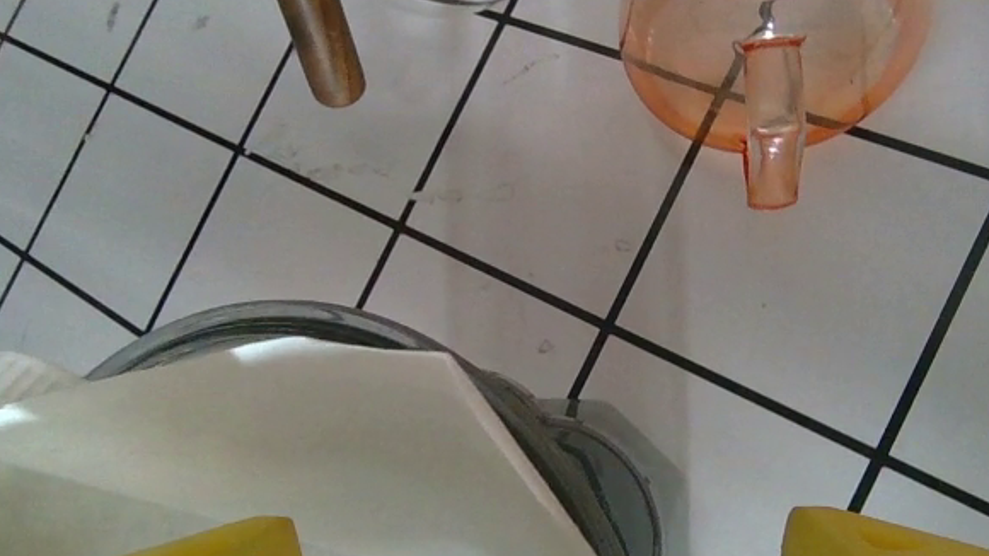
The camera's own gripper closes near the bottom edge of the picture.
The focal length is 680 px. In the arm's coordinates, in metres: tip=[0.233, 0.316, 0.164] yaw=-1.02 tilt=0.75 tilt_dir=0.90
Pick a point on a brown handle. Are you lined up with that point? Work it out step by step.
Brown handle: pixel (314, 26)
Going straight down, the gripper lands at: (670, 493)
Error right in the image ≈ -0.103 m
Error up in the image ≈ 0.162 m
Image right, in the arm's axes = (cos(yaw), sin(yaw)) = (cos(-1.02), sin(-1.02)) = (0.523, -0.852)
Image up, in the arm's axes = (-sin(yaw), cos(yaw)) = (0.852, 0.523)
Move = error right × image right + error up × image up = -0.103 × (0.523, -0.852) + 0.162 × (0.852, 0.523) = (0.084, 0.172) m
Target = tip + move = (0.233, 0.316) + (0.084, 0.172) = (0.317, 0.488) m
Distance to move = √(0.084² + 0.172²) = 0.191 m
Lined up (within 0.02 m)? 0.191 ≥ 0.02, so no
